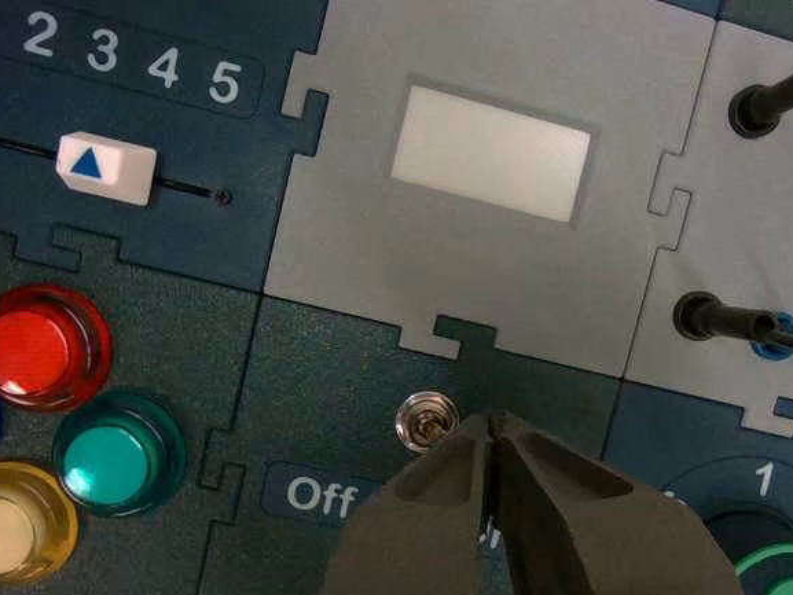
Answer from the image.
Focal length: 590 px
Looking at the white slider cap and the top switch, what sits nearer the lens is the white slider cap.
